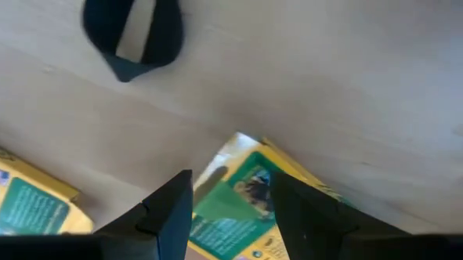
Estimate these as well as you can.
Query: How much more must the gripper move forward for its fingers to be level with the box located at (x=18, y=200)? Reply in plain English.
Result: Approximately 0.9in.
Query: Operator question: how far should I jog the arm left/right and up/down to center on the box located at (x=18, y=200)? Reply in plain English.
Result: 4.6in to the left and 1.0in down.
